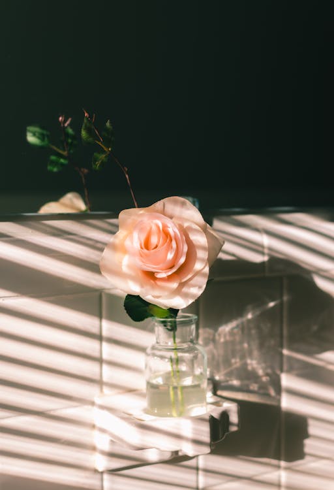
### is the spot at [74, 36] more distant from the lens than the rose bloom at [161, 253]
Yes

### From the camera, how far is the spot at [117, 189]? A rough figure will do. Reply in plain English.
It's about 100 centimetres away.

### Find the distance between the thin twig at [111, 155] and the clear glass jar at [175, 369]. A rough figure will do. Reply in plain English.
Close to 21 centimetres.

### Judging from the image, how far is the spot at [74, 36] from the spot at [117, 189]? A rough figure will do. Reply in plain English.
19 centimetres

### Depth estimate for the thin twig at [111, 155], please. A rough figure will do. Reply in plain English.
About 80 centimetres from the camera.

### Depth to the clear glass jar at [175, 369], please. A rough figure will do. Reply in plain English.
Estimated at 81 centimetres.

### How much farther away does the spot at [275, 104] sit than the spot at [240, 231]? A rough figure will do. Reply in plain English.
The spot at [275, 104] is farther by 31 centimetres.

### Let me check the distance from the spot at [240, 231] to the rose bloom at [161, 253]. A rough figure will do. Reply in plain English.
About 18 centimetres apart.

